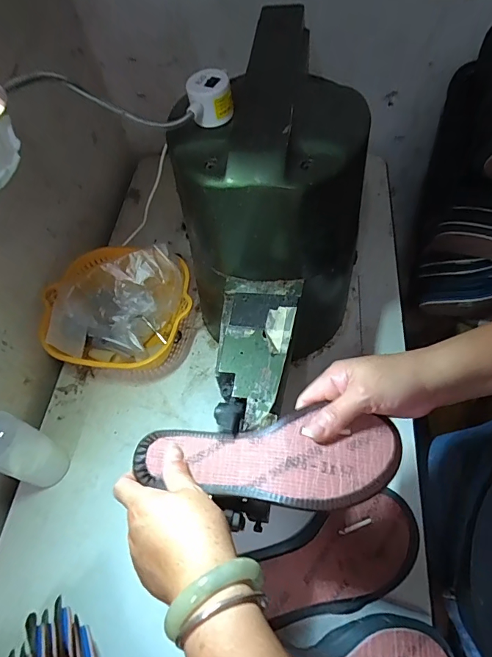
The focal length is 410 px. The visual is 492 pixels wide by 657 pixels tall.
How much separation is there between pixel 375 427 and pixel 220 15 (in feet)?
2.029

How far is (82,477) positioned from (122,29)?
68.9 cm

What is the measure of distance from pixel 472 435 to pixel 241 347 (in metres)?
0.342

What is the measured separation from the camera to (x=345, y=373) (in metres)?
0.351

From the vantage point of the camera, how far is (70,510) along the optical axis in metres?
0.520

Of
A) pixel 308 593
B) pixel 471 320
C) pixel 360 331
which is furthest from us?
pixel 471 320

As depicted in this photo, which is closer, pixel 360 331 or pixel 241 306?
pixel 241 306

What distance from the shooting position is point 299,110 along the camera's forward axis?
36.9 centimetres

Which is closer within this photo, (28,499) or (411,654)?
(411,654)

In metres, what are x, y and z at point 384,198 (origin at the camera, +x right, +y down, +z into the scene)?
(0.246, -0.231, 0.727)

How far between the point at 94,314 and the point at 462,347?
18.98 inches

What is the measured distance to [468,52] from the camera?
24.93 inches

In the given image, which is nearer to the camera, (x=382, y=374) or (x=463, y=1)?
(x=382, y=374)

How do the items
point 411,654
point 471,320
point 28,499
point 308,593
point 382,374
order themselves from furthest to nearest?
point 471,320 > point 28,499 > point 308,593 > point 411,654 > point 382,374

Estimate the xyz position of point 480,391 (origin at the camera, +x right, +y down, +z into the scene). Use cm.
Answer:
(19.8, 5.3, 34.5)

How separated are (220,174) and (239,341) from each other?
0.532 feet

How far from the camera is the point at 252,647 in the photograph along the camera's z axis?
229 mm

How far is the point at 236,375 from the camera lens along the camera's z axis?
40.3 cm

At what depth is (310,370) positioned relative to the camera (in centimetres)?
59.9

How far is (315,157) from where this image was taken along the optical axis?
36.1cm

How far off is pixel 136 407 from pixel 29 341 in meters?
0.182

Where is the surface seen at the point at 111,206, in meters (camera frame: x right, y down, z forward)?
(-0.248, -0.225, 0.758)

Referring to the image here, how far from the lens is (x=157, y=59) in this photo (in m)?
0.700
